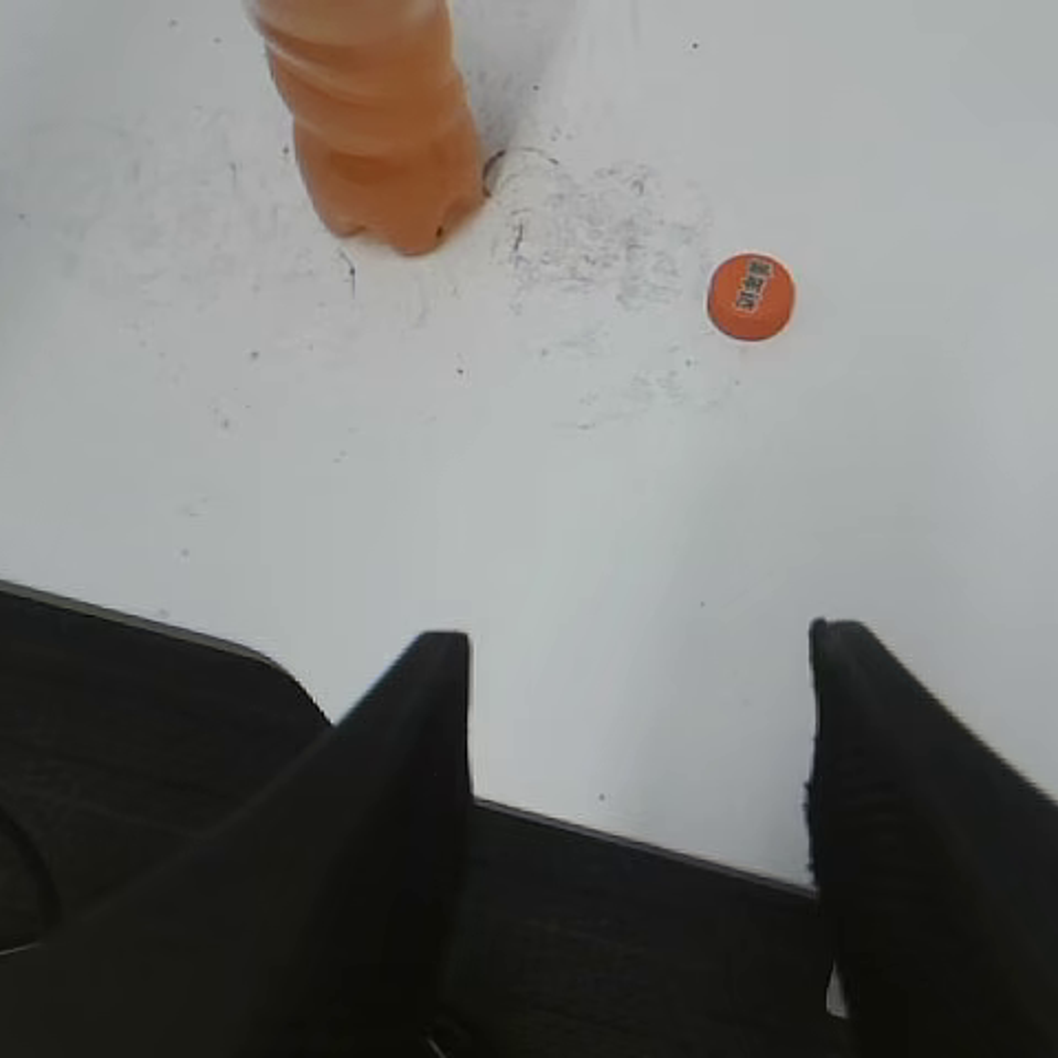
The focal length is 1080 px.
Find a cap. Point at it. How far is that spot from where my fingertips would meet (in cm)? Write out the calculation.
Where the fingertips would meet: pixel (642, 716), depth ≈ 12.1 cm
Cap: pixel (752, 298), depth ≈ 35.7 cm
Forward = object depth - fingertip depth = 35.7 - 12.1 = 23.6 cm
Right of the fingertips ≈ 3.4 cm
Down from the fingertips ≈ -8.8 cm
Distance = √(forward² + right² + down²) = √(23.6² + 3.4² + (-8.8)²) = 25.4 cm
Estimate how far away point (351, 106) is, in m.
0.322
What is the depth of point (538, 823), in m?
0.300
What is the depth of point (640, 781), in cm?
29.9
